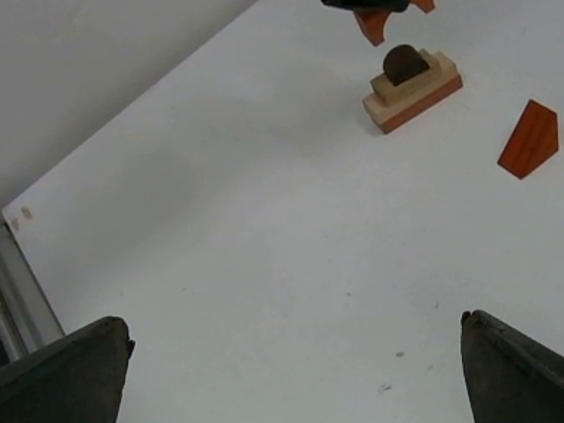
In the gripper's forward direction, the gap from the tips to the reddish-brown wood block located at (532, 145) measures 27.8 cm.
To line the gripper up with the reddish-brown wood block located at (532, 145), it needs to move 18.2 cm to the right.
